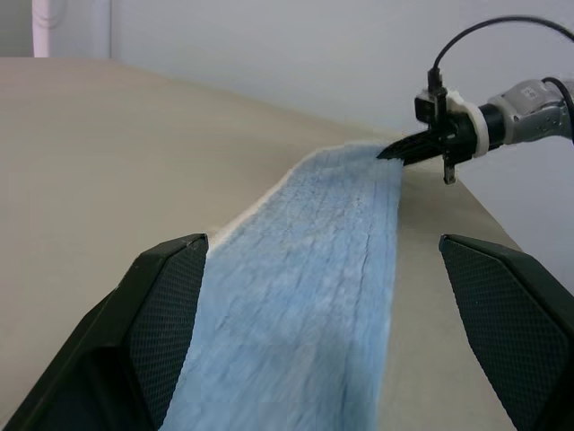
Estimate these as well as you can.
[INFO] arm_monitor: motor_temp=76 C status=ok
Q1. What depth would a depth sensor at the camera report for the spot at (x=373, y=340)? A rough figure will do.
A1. 17 cm

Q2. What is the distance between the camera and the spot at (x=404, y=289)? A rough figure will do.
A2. 22 cm

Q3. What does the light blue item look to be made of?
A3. Soft fabric, maybe terry cloth

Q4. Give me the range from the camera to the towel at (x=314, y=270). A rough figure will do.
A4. 21 cm

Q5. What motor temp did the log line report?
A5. 76 C

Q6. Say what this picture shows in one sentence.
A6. A wrist or gripper camera view of a light blue cloth lying on a beige surface, with another robot arm's gripper at its far end.

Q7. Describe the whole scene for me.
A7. A long piece of light blue fabric stretches across a plain beige surface, with a pale wall behind. A second robot arm with a black gripper and cables comes in from the upper right and meets the far corner of the fabric. Two dark gripper fingers frame the view at the lower left and right.

